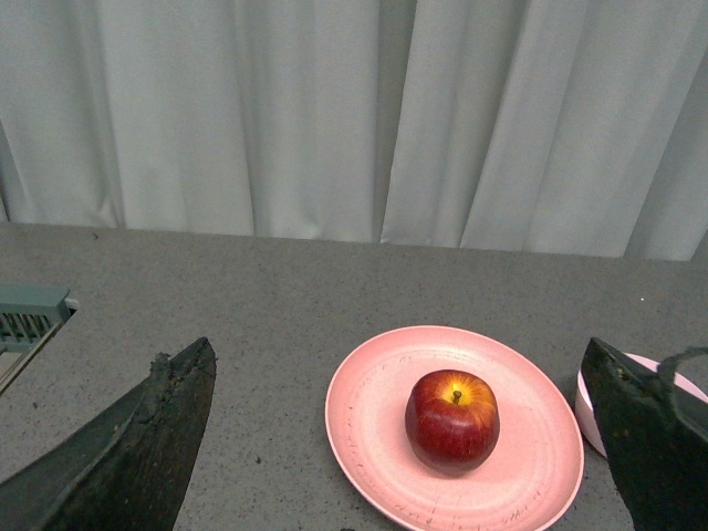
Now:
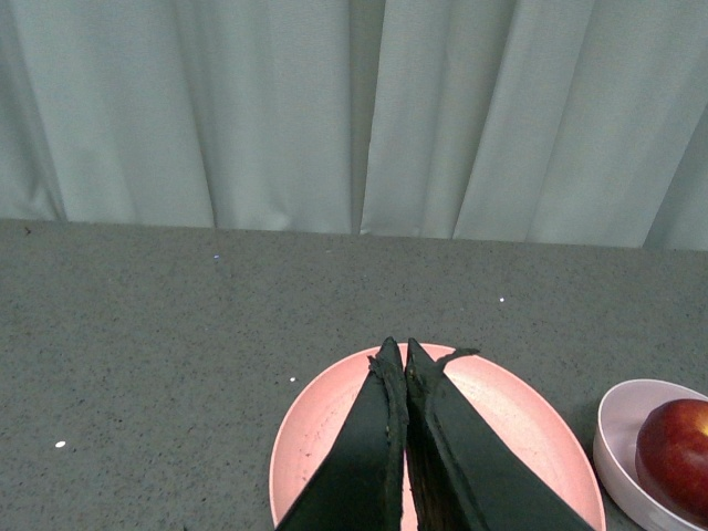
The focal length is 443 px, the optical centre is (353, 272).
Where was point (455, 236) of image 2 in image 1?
[461, 245]
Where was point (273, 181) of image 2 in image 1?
[308, 197]
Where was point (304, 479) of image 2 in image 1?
[349, 425]
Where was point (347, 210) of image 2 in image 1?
[370, 222]
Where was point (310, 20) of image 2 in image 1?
[346, 66]
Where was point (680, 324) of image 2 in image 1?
[652, 319]
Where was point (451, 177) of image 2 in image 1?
[459, 195]
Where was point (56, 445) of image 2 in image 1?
hidden
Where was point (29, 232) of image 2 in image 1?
[97, 237]
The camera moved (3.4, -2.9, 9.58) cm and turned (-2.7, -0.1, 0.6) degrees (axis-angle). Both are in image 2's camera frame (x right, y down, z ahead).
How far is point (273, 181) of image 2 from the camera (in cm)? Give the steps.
Same point in image 1: (308, 197)
Lens distortion: small
With the camera's turn undone = (308, 197) rotated by (2.7, 0.1, -0.6) degrees = (307, 176)
Disparity in x = 307 − 273 = 34 px
Pixels from centre = 307 − 353 = -46 px
Depth = (focal length × move right − pixels from centre × move ahead) / disparity = (443 × 3.4 − (-46) × 9.58) / 34 = (1506.2 − (-440.68)) / 34 = 1946.88 / 34 = 57.3 cm
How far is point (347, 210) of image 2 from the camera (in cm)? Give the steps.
Same point in image 1: (370, 222)
Lens distortion: small
With the camera's turn undone = (370, 222) rotated by (2.7, 0.1, -0.6) degrees = (370, 201)
Disparity in x = 370 − 347 = 23 px
Pixels from centre = 370 − 353 = 17 px
Depth = (focal length × move right − pixels from centre × move ahead) / disparity = (443 × 3.4 − 17 × 9.58) / 23 = (1506.2 − 162.86) / 23 = 1343.34 / 23 = 58.4 cm
